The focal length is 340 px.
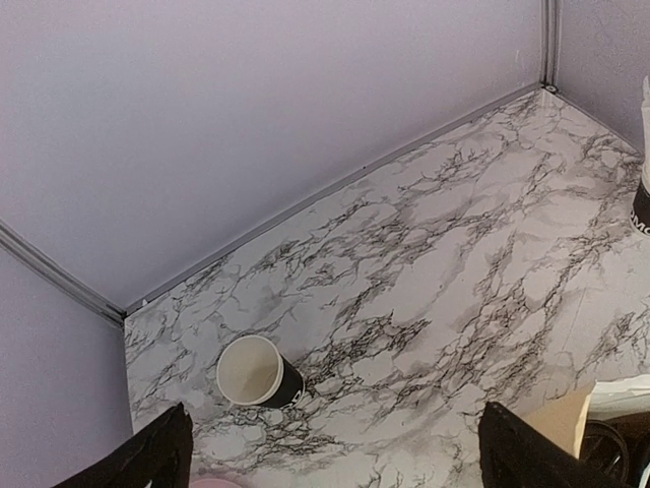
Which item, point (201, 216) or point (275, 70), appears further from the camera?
point (201, 216)

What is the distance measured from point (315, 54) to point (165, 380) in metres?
0.613

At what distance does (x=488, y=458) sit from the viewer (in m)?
0.083

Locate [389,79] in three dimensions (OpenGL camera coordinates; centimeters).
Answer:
(10.6, 31.1, -56.6)

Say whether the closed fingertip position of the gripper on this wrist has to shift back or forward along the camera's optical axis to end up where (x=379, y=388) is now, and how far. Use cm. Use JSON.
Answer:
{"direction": "forward", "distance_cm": 33.2}

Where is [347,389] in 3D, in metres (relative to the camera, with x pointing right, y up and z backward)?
(0.022, -0.187, -0.438)

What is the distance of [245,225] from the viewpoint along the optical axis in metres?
0.673

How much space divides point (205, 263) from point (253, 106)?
0.328 meters

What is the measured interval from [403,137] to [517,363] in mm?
484

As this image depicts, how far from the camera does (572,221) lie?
456 millimetres

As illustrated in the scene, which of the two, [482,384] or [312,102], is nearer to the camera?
[482,384]

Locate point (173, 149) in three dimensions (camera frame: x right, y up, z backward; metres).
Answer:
(-0.261, 0.166, -0.509)

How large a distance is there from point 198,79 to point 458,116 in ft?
1.731

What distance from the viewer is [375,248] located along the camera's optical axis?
0.553 metres

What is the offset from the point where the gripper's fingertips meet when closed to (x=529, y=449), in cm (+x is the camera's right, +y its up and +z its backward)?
(4.6, 0.6, 3.0)

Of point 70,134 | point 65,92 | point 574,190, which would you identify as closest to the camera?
point 65,92

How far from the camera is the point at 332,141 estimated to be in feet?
2.024

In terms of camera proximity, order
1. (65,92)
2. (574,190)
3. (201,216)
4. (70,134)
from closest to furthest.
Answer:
(65,92) < (70,134) < (574,190) < (201,216)

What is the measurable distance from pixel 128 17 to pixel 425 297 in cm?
58.3

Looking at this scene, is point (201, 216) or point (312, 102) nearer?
point (312, 102)

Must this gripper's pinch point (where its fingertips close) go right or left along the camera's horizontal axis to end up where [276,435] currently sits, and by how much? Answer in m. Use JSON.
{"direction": "left", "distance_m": 0.077}

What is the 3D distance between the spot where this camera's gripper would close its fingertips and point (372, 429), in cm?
35.5

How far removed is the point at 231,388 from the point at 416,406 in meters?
0.231

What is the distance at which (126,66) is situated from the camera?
386mm

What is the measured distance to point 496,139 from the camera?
1.972 feet

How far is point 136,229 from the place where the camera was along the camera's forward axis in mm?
578

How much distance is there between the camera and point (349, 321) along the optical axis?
495 millimetres
